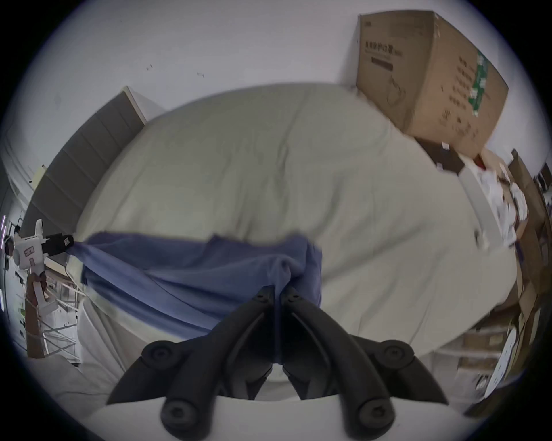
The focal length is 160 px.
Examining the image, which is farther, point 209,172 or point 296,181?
point 209,172

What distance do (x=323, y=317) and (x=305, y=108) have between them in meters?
0.629

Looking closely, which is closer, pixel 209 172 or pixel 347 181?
pixel 347 181

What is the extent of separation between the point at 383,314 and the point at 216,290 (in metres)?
0.246

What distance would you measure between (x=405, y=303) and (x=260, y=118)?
62.1cm

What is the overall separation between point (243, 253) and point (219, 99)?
34.07 inches

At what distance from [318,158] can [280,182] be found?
11.4cm

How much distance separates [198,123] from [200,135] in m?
0.130

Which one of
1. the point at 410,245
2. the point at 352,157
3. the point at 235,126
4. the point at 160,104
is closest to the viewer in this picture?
the point at 410,245

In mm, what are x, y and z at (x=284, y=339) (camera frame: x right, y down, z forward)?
(5, 70, 80)

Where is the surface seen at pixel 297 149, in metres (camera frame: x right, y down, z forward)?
(0.053, -0.173, 0.371)

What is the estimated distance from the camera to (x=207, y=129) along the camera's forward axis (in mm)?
495

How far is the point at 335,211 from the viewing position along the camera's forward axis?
0.909 ft

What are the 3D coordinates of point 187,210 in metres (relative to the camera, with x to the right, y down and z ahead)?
(-0.189, -0.021, 0.317)

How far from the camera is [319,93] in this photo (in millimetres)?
584

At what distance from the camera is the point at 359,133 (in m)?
0.392

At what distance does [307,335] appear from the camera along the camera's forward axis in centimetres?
5.9

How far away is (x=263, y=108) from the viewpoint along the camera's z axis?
52.4 centimetres

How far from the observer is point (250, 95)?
0.636 m

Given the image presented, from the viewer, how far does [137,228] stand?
0.315m

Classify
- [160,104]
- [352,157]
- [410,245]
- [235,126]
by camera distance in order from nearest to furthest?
1. [410,245]
2. [352,157]
3. [235,126]
4. [160,104]

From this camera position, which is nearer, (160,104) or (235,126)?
(235,126)

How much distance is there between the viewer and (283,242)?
0.839 ft
